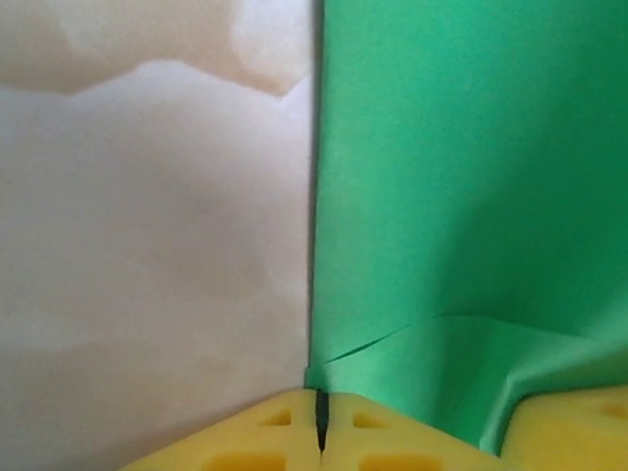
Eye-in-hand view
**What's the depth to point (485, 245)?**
9.1 centimeters

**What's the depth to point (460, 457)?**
6.9 centimeters

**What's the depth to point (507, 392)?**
9.5 centimeters

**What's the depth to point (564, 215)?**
8.9 centimeters

